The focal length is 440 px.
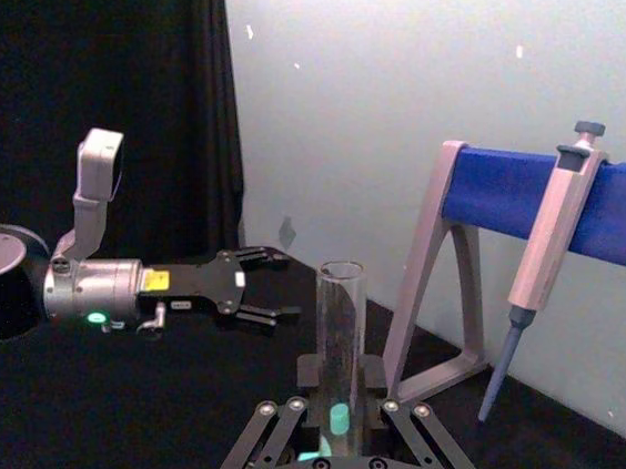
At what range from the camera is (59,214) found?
88.9 centimetres

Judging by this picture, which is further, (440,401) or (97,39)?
(97,39)

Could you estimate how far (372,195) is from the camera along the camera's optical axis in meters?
0.673

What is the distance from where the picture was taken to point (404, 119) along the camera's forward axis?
59.2cm

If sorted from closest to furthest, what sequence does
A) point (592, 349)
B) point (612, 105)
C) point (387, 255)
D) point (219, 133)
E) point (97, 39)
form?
point (612, 105), point (592, 349), point (387, 255), point (97, 39), point (219, 133)

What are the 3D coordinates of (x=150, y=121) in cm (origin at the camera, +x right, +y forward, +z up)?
(-35.2, 94.6, 24.6)

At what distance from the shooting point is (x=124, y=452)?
1.269 ft

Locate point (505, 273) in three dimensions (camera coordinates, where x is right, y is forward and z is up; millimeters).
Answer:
(223, 500, -45)

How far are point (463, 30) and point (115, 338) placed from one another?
573mm

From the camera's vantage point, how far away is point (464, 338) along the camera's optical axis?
51.2cm

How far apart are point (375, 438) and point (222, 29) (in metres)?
1.004

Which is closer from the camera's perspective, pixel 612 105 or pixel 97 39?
pixel 612 105

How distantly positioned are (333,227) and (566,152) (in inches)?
19.82

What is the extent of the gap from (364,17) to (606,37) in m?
0.338

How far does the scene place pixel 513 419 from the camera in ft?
1.427

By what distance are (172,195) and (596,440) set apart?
34.97 inches

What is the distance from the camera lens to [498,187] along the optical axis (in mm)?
365

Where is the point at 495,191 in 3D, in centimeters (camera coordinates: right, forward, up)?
(15.5, 36.7, 3.7)

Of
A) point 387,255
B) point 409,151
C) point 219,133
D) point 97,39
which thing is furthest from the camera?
point 219,133

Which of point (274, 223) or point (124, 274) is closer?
point (124, 274)

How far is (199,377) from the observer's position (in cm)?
49.6

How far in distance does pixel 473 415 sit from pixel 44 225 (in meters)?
0.850

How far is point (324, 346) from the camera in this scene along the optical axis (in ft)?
0.462
